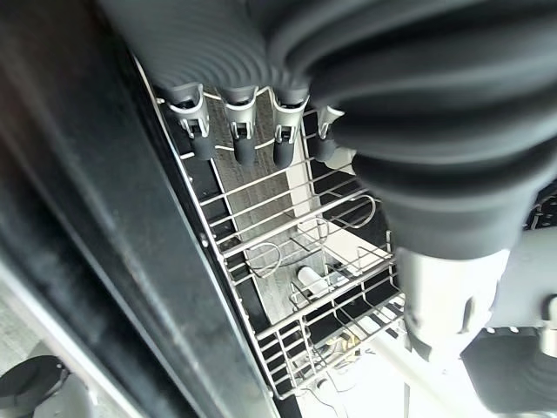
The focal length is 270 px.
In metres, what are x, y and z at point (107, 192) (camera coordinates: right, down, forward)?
(-0.078, -0.014, 0.124)

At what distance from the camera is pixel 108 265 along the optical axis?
12.8 cm

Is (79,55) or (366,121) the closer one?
(366,121)

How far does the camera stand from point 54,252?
111 millimetres

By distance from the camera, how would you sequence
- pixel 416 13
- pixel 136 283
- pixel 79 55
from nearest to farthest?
pixel 416 13, pixel 79 55, pixel 136 283

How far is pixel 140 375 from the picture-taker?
0.143m

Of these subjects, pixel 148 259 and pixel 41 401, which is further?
pixel 41 401

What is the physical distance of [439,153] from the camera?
0.051m

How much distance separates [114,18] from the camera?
6.4 centimetres

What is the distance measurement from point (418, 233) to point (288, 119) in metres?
0.102

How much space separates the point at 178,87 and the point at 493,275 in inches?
4.68

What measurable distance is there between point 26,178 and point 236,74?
0.090 m

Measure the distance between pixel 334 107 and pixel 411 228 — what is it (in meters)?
0.037

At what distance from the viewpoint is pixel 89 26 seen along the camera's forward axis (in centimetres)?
11.0

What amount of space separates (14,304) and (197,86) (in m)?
0.105

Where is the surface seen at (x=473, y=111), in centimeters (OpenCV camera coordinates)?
(3.2, -1.9, 4.6)

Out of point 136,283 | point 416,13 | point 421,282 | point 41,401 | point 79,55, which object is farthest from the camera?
point 41,401

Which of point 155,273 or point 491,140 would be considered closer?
point 491,140

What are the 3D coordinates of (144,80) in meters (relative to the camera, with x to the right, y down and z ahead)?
(-0.064, -0.067, 0.129)

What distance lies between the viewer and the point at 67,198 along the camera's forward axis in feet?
0.371

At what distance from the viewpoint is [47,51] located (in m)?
0.101

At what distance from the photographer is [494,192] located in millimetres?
54
